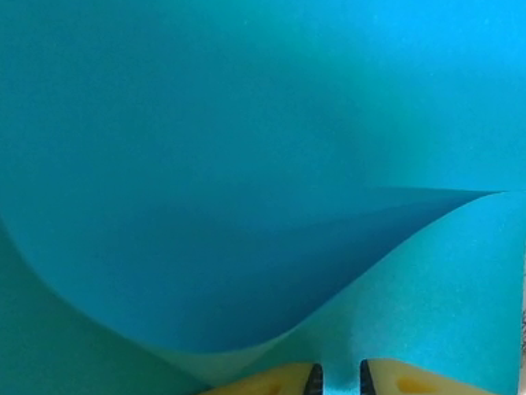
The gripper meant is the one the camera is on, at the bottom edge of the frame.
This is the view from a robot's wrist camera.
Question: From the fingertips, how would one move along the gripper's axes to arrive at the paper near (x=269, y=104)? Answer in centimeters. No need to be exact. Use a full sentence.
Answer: Relative to the jaws and in their own frame, the paper near (x=269, y=104) is 1 cm to the left, 5 cm up and 1 cm back.

